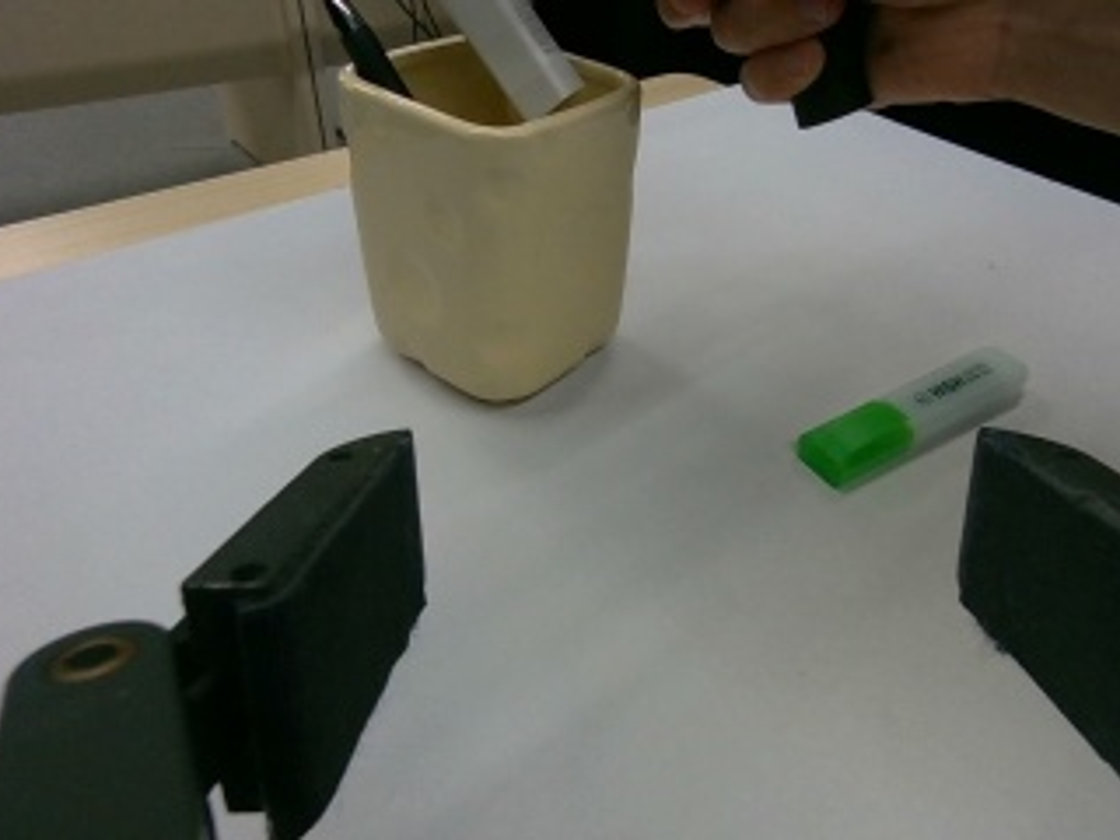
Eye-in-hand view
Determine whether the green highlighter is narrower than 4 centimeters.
yes
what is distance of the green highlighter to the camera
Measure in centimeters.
about 29 centimeters
